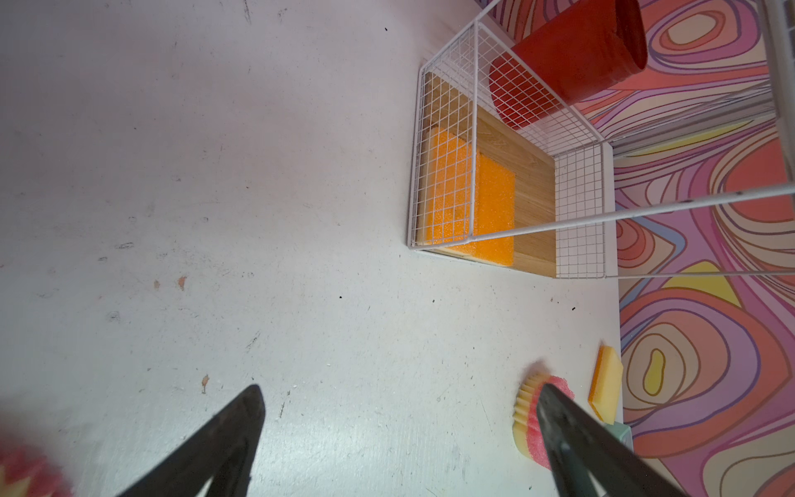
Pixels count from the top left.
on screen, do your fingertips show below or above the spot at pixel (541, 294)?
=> The fingertips appear below the spot at pixel (541, 294) in the shot.
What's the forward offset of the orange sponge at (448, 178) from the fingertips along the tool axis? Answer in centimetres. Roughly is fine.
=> The orange sponge at (448, 178) is 22 cm ahead.
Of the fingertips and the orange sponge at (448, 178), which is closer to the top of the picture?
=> The orange sponge at (448, 178) is closer to the top edge than the fingertips.
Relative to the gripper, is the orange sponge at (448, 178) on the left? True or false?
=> False.
